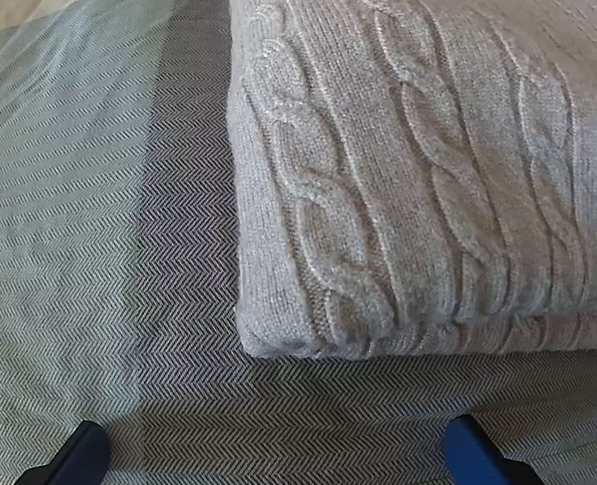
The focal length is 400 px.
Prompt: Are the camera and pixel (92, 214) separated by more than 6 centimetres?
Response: Yes

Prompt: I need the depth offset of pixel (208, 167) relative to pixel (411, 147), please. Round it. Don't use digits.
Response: Five centimetres

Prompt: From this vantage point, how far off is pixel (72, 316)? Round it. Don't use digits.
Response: Twelve centimetres

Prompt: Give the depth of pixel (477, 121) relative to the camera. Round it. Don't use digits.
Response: Nine centimetres

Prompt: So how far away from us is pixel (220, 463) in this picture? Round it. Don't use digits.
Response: Ten centimetres

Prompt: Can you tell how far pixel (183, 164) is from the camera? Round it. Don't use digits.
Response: Fourteen centimetres

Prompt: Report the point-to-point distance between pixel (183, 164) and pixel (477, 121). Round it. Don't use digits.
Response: Ten centimetres

